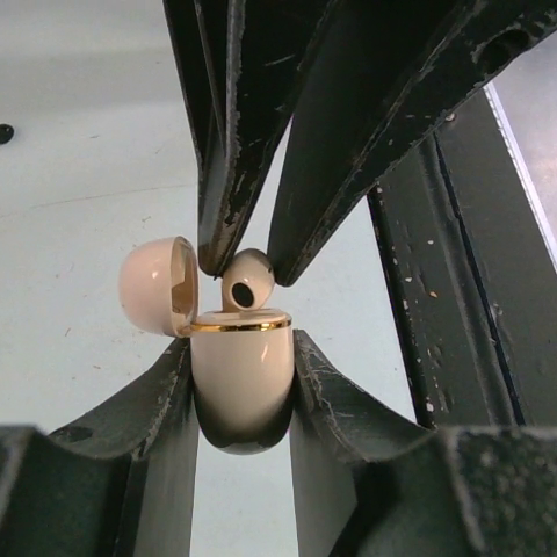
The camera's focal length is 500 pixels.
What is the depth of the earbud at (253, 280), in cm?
13.5
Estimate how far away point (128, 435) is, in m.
0.075
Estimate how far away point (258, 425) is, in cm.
10.1
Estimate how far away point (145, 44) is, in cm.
50.5
